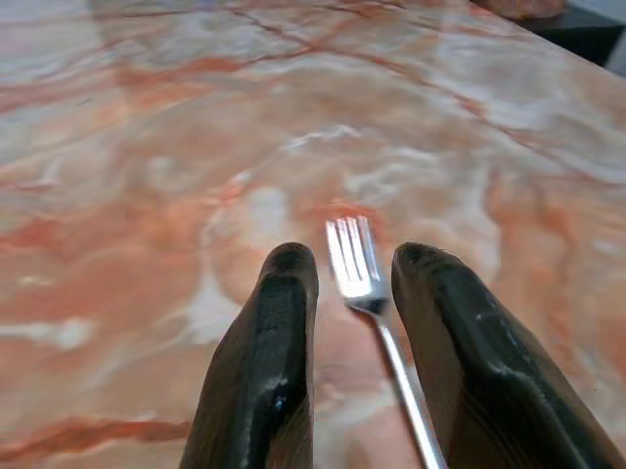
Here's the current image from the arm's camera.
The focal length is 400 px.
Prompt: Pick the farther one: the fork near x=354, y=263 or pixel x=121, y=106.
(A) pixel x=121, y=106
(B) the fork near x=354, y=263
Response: (A)

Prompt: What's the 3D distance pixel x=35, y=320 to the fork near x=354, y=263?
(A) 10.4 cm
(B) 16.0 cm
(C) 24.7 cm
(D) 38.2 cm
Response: (B)

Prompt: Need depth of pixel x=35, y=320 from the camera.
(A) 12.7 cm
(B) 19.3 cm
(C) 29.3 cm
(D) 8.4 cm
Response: (B)

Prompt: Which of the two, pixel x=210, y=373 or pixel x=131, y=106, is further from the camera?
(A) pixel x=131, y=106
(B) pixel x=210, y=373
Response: (A)

